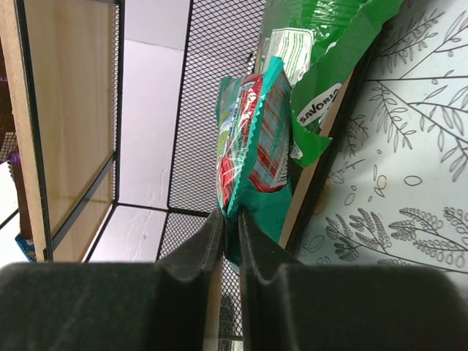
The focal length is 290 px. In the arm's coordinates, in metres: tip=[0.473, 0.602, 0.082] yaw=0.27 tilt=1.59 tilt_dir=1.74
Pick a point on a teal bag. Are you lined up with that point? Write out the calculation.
Teal bag: at (252, 107)
Where the gripper would land, going straight down: (328, 229)
Gap right in the image ≈ 0.055 m (measured parallel to the ground, though from here the point appears left of the landing spot)
Gap up in the image ≈ 0.017 m
Image right, in the arm's axes = (cos(yaw), sin(yaw)) = (cos(0.27), sin(0.27)) = (0.964, 0.267)
Image up, in the arm's axes = (-sin(yaw), cos(yaw)) = (-0.267, 0.964)
Move = gap right * image right + gap up * image up = 0.055 * (0.964, 0.267) + 0.017 * (-0.267, 0.964) = (0.048, 0.031) m
Target = tip + move = (0.473, 0.602) + (0.048, 0.031) = (0.521, 0.633) m
Length of the move = sqrt(0.048^2 + 0.031^2) = 0.057 m
Lined up (within 0.02 m)? 0.057 >= 0.02, so no
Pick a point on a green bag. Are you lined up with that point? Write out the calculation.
Green bag: at (320, 38)
Where the gripper would land, going straight down: (328, 229)
Gap right in the image ≈ 0.084 m (measured parallel to the ground, though from here the point appears left of the landing spot)
Gap up in the image ≈ 0.031 m
Image right, in the arm's axes = (cos(yaw), sin(yaw)) = (cos(0.27), sin(0.27)) = (0.964, 0.267)
Image up, in the arm's axes = (-sin(yaw), cos(yaw)) = (-0.267, 0.964)
Move = gap right * image right + gap up * image up = 0.084 * (0.964, 0.267) + 0.031 * (-0.267, 0.964) = (0.073, 0.052) m
Target = tip + move = (0.473, 0.602) + (0.073, 0.052) = (0.546, 0.654) m
Length of the move = sqrt(0.073^2 + 0.052^2) = 0.090 m
Lined up (within 0.02 m)? 0.090 >= 0.02, so no
